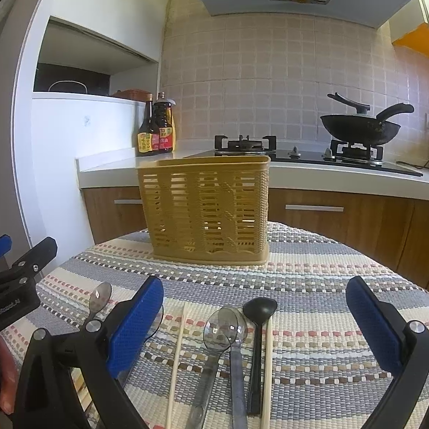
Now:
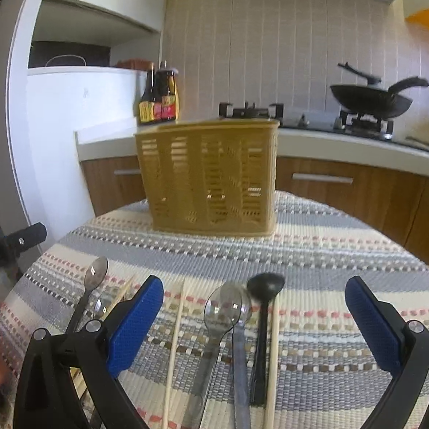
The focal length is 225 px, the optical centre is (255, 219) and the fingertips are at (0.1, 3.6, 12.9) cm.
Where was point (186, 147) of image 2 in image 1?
[184, 182]
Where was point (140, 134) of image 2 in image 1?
[142, 167]
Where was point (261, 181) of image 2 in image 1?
[254, 213]
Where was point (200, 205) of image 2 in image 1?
[197, 236]
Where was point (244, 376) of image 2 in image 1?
[241, 389]
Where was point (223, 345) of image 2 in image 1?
[221, 362]
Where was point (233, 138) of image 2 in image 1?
[228, 173]
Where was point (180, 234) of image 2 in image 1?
[180, 263]
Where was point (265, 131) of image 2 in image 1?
[257, 167]
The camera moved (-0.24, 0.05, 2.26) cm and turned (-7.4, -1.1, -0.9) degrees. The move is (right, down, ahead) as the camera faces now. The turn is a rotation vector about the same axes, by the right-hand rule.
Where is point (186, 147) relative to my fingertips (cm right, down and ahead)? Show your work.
In image 1: (184, 182)
Lens distortion: small
Without the rotation = (184, 182) rotated by (7.4, 1.1, 0.9) degrees = (187, 151)
Parallax in y = 151 - 147 = 4 px, too small to triangulate
Depth by eye ≈ 24.7 cm
Right of the camera ≈ -8.2 cm
Down from the camera ≈ -8.5 cm
Offset = (right, down, depth) - fingertips = (-8.2, -8.5, 24.7) - (0.1, 3.6, 12.9) = (-8.3, -12.1, 11.8) cm
Between the fingers? no
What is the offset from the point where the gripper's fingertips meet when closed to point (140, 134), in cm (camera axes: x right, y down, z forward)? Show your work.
In image 1: (142, 167)
Lens distortion: too large to triangulate
Depth by eye ≈ 24.4 cm
Right of the camera ≈ -14.6 cm
Down from the camera ≈ -10.8 cm
Offset = (right, down, depth) - fingertips = (-14.6, -10.8, 24.4) - (0.1, 3.6, 12.9) = (-14.7, -14.4, 11.5) cm
Between the fingers? no
